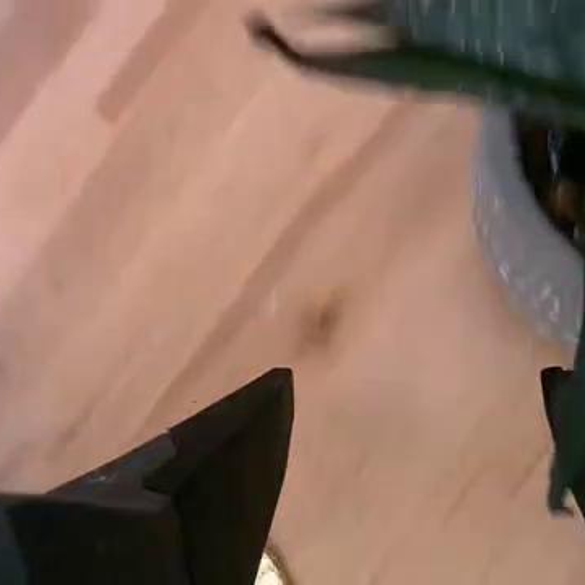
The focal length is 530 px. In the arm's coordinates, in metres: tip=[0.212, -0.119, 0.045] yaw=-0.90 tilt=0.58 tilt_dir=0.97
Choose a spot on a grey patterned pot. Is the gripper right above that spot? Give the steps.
Grey patterned pot: at (545, 301)
Spot straight below the gripper: (424, 394)
Offset right in the picture: about 0.035 m
Offset up in the picture: about 0.025 m
Picture right, in the arm's axes = (cos(yaw), sin(yaw)) = (cos(-0.90), sin(-0.90)) = (0.622, -0.783)
Picture up, in the arm's axes = (-sin(yaw), cos(yaw)) = (0.783, 0.622)
Move = offset right * picture right + offset up * picture up = 0.035 * (0.622, -0.783) + 0.025 * (0.783, 0.622) = (0.041, -0.012) m
Target = tip + move = (0.212, -0.119) + (0.041, -0.012) = (0.253, -0.131) m
Distance to move = sqrt(0.041^2 + (-0.012)^2) = 0.043 m
Lined up (within 0.02 m)? 0.043 >= 0.02, so no
